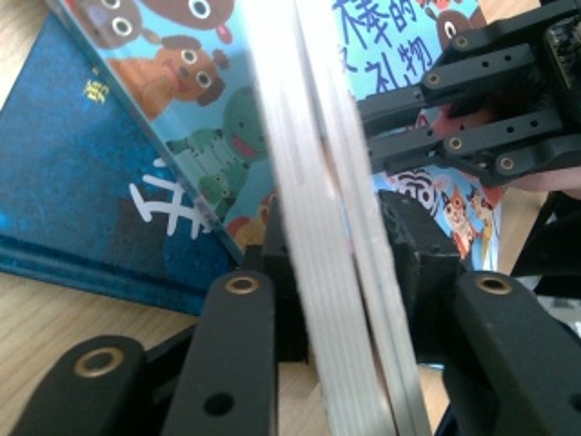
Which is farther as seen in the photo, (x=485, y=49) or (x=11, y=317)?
(x=485, y=49)

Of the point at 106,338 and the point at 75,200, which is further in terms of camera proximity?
the point at 75,200

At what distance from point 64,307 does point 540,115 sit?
20.6 cm

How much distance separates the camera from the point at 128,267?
14.3cm

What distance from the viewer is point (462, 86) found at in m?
0.183

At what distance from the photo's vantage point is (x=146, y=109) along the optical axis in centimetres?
14.2

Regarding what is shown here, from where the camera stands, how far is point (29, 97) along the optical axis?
13.2 centimetres

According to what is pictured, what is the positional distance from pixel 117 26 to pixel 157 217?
0.069 metres

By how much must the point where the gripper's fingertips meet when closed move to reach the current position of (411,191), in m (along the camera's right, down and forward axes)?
(0.054, -0.017, 0.108)

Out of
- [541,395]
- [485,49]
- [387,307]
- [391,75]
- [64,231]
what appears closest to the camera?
[541,395]

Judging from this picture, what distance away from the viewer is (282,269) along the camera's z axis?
81mm

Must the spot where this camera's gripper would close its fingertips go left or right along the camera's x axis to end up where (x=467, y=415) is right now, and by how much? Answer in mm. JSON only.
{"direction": "right", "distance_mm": 18}

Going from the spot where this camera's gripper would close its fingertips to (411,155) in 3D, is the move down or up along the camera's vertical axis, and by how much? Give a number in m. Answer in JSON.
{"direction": "up", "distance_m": 0.030}

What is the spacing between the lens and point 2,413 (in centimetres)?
13.4

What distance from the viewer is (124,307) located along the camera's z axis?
0.158 metres

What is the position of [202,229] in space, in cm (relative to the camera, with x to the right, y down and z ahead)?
(-3.5, 0.5, 16.0)

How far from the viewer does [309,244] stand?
0.067m

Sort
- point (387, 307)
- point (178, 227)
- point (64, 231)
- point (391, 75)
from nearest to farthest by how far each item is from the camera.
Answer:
point (387, 307), point (64, 231), point (178, 227), point (391, 75)

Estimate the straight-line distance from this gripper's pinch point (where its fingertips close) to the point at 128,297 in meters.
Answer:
0.082

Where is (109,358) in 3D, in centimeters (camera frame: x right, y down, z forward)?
(-2.8, 2.2, 6.2)

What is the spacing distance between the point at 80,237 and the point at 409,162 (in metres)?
0.140

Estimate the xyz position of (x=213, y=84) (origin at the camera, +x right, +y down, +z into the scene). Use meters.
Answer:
(-0.031, -0.053, 0.158)

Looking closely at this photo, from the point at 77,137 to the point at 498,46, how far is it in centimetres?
18.3

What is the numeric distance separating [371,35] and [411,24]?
4.0 cm

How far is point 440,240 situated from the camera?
0.081 meters

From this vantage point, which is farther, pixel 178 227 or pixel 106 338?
pixel 178 227

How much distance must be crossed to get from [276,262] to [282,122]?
28 mm
